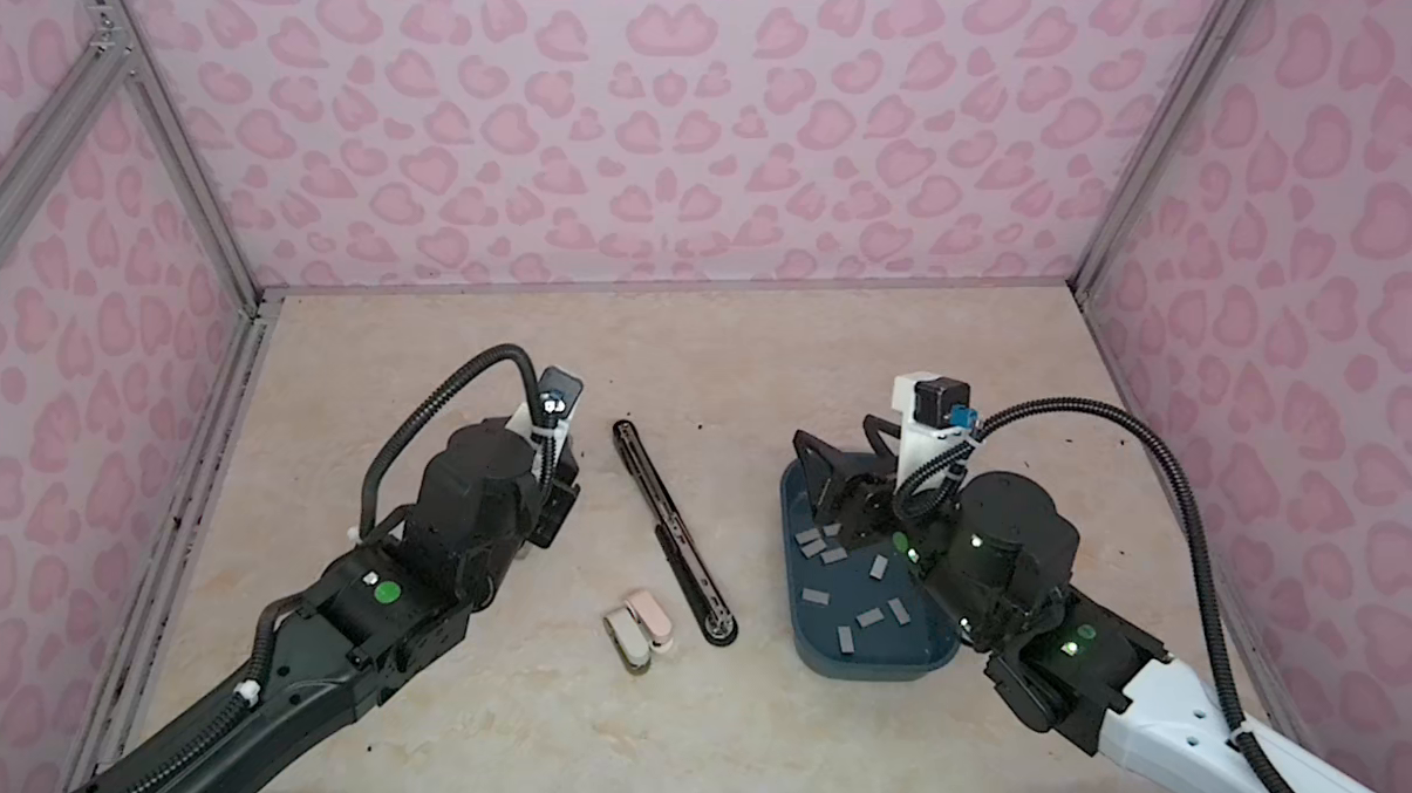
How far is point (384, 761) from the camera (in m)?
0.84
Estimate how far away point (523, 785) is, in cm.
82.7
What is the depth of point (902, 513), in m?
0.63
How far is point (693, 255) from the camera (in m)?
1.24
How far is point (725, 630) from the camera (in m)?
0.91
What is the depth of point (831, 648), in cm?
89.7
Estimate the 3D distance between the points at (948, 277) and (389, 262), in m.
0.80
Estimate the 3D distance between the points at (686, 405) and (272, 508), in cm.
50.8
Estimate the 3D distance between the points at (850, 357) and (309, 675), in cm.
84.1
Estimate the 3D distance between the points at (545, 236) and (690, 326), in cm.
23.5
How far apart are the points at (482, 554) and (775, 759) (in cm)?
43.6
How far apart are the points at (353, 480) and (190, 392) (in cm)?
27.8
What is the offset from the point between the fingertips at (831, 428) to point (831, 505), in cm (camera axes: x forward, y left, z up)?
-7.9, 1.9, -5.3
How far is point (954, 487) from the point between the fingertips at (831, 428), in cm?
10.9
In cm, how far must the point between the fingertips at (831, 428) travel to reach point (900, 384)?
11.2
